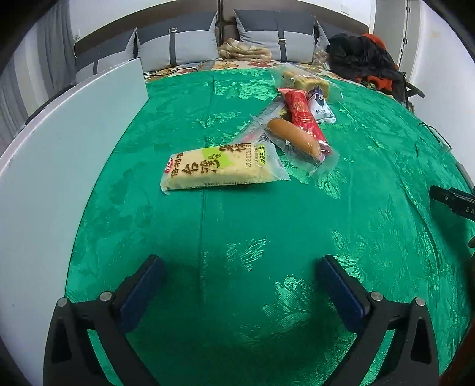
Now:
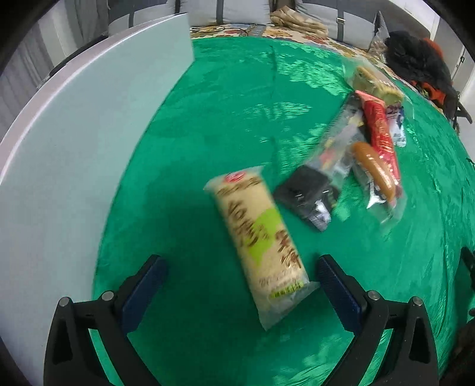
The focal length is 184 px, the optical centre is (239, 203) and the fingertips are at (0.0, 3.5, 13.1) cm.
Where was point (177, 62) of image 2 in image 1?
[134, 99]
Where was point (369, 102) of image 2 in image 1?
[288, 93]
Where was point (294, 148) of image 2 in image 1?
[221, 140]
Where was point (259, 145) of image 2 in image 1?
[195, 145]
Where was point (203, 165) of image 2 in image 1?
[156, 168]
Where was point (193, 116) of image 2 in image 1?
[148, 137]
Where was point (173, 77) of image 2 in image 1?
[132, 113]
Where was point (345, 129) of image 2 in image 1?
[266, 117]
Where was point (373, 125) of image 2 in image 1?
[291, 108]
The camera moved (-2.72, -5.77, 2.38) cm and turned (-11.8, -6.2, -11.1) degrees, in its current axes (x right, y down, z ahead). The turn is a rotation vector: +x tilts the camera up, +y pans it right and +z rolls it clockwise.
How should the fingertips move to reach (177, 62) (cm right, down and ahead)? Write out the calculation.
Same point in image 1: (134, 99)
Lens distortion: too large to triangulate
Depth by eye: about 18.4 cm
Right of the camera: about -8.5 cm
Down from the camera: about -19.3 cm
Offset = (right, down, depth) - fingertips = (-8.5, -19.3, 18.4) - (0.0, 3.5, 13.1) = (-8.5, -22.8, 5.3) cm
Between the fingers? no
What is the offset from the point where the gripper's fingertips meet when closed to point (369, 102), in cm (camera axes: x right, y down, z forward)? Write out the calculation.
Same point in image 1: (288, 93)
Lens distortion: too large to triangulate
Depth by eye: about 14.5 cm
Right of the camera: about 14.7 cm
Down from the camera: about -11.5 cm
Offset = (right, down, depth) - fingertips = (14.7, -11.5, 14.5) - (0.0, 3.5, 13.1) = (14.7, -15.0, 1.4) cm
Between the fingers? no
